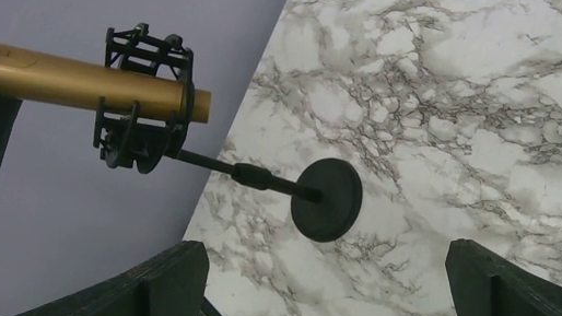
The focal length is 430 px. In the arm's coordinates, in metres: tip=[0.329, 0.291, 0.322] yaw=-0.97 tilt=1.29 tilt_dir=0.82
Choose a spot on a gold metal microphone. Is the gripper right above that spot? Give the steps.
Gold metal microphone: at (24, 74)
Spot straight below the gripper: (546, 305)
Gap right in the image ~ -0.206 m
Gap up in the image ~ 0.133 m
Image right, in the arm's axes = (cos(yaw), sin(yaw)) = (cos(-0.97), sin(-0.97)) = (0.565, -0.825)
Image up, in the arm's axes = (-sin(yaw), cos(yaw)) = (0.825, 0.565)
Move = gap right * image right + gap up * image up = -0.206 * (0.565, -0.825) + 0.133 * (0.825, 0.565) = (-0.007, 0.245) m
New position = tip + move = (0.329, 0.291) + (-0.007, 0.245) = (0.322, 0.536) m
Length of the move = sqrt((-0.007)**2 + 0.245**2) = 0.245 m
Lined up (within 0.02 m)? 0.245 >= 0.02, so no
